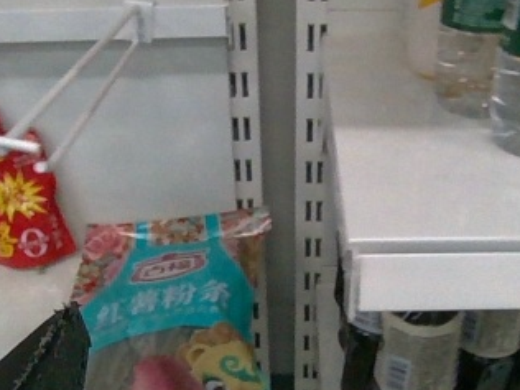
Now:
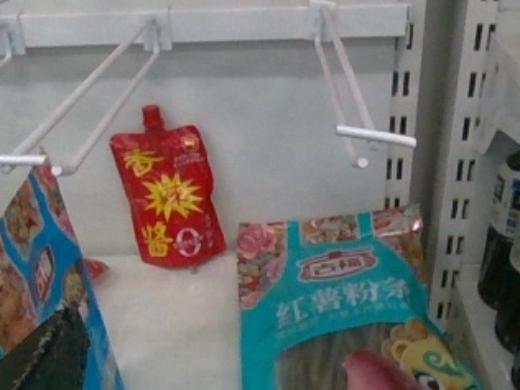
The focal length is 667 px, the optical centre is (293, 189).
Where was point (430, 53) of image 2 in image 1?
[274, 53]
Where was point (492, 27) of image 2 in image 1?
[323, 27]
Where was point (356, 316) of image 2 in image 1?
[165, 319]
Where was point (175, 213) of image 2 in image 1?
[18, 213]
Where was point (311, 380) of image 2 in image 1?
[104, 384]
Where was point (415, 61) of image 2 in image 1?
[251, 62]
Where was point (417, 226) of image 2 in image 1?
[264, 228]
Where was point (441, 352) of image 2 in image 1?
[241, 357]
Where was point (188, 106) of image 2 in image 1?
[26, 106]
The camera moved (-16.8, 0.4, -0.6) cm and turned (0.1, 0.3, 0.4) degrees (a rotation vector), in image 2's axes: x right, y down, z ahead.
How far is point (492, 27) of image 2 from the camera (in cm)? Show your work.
Same point in image 1: (323, 27)
Lens distortion: small
Without the rotation = (323, 27) rotated by (-0.1, -0.3, -0.4) degrees = (318, 28)
Shift in x = 318 - 492 = -174 px
Pixels from centre = 318 - 293 = 25 px
Depth = (focal length × move right - pixels from centre × move ahead) / shift = (667 × (-16.8) - 25 × (-0.6)) / (-174) = (-11205.6 - (-15)) / (-174) = -11190.6 / (-174) = 64.3 cm
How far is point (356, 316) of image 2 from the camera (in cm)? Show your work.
Same point in image 1: (165, 319)
Lens distortion: small
Without the rotation = (165, 319) rotated by (-0.1, -0.3, -0.4) degrees = (162, 321)
Shift in x = 162 - 356 = -194 px
Pixels from centre = 162 - 293 = -131 px
Depth = (focal length × move right - pixels from centre × move ahead) / shift = (667 × (-16.8) - (-131) × (-0.6)) / (-194) = (-11205.6 - 78.6) / (-194) = -11284.2 / (-194) = 58.2 cm
